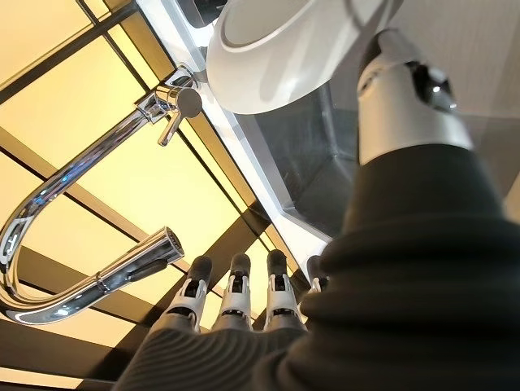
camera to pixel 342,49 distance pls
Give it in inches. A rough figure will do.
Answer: 6 inches
